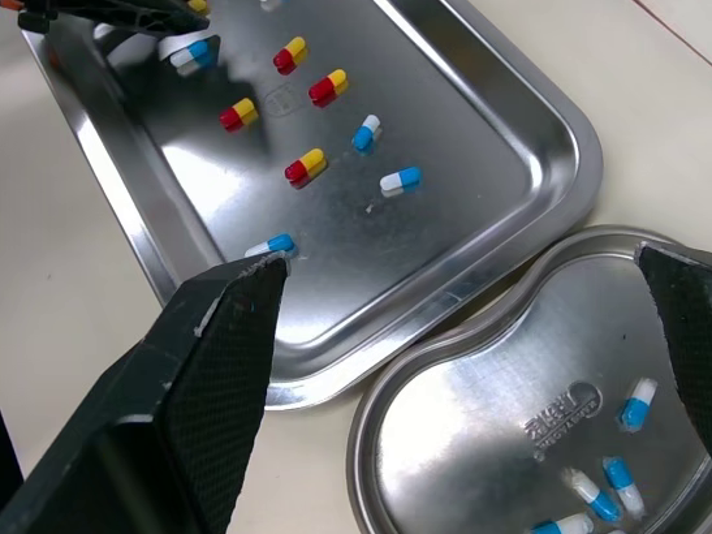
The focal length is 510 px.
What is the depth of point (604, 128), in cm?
26.5
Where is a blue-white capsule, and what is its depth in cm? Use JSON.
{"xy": [633, 414], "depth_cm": 20.8}
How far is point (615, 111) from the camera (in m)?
0.270
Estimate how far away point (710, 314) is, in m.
0.078
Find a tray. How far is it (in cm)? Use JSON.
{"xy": [503, 147], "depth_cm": 26.7}
